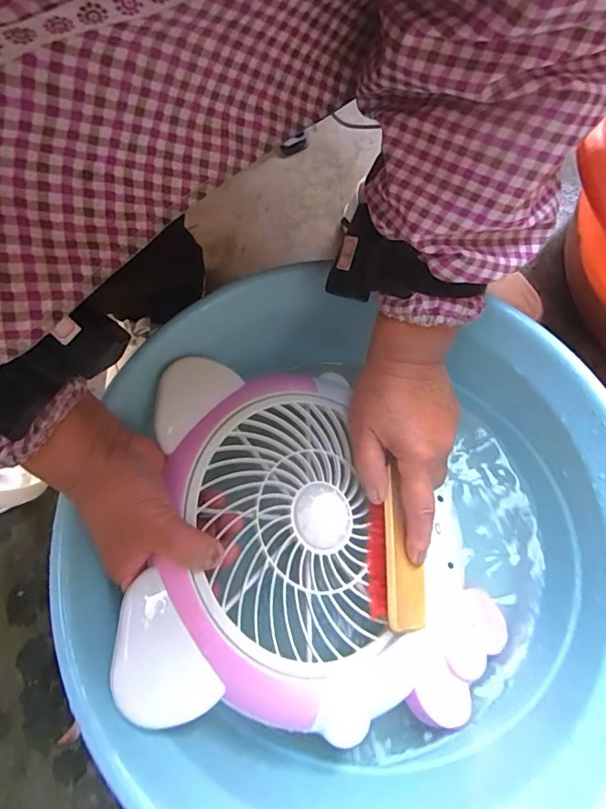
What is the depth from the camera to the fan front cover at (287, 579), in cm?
35.6
